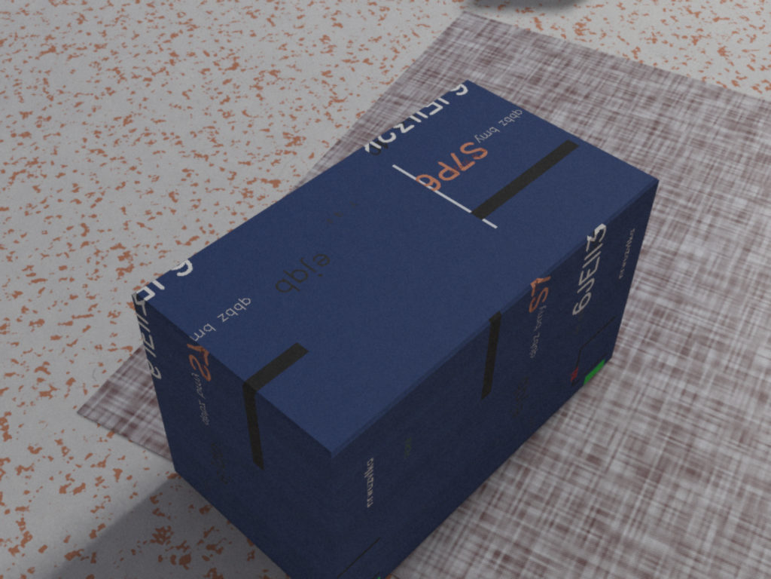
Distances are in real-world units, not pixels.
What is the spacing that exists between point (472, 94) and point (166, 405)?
0.122m

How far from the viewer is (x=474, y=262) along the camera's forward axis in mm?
240

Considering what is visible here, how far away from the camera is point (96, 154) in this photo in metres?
0.385

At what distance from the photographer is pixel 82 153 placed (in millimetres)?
385

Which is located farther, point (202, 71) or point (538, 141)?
point (202, 71)

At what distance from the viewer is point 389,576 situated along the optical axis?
0.264 m

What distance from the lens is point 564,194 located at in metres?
0.258

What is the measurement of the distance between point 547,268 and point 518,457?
74mm

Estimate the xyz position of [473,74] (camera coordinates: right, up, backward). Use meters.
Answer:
(0.038, 0.091, -0.425)

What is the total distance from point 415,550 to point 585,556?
0.149ft

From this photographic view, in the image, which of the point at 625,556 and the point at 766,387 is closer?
the point at 625,556

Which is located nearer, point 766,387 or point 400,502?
point 400,502

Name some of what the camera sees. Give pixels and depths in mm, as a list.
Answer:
- box (393, 330): 225 mm

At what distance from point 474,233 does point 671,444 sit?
98 millimetres

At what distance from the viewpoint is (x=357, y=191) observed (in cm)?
25.8

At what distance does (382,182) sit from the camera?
0.260m

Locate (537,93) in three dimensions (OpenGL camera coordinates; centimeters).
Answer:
(6.3, 8.1, -41.6)

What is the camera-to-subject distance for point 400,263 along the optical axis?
0.240 metres
